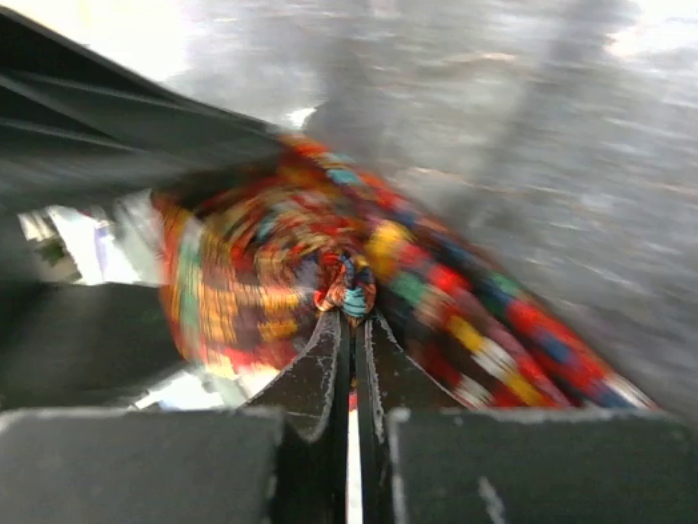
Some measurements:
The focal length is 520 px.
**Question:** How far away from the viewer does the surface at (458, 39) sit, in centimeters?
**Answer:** About 9.4 centimeters

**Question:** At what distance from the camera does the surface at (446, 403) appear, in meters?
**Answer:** About 0.080 meters

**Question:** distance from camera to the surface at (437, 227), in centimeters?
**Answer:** About 12.1 centimeters

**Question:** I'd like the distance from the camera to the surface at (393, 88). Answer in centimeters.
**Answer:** About 11.3 centimeters

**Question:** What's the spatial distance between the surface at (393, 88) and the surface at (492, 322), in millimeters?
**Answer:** About 55 millimeters

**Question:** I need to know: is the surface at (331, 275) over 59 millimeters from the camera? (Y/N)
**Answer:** Y

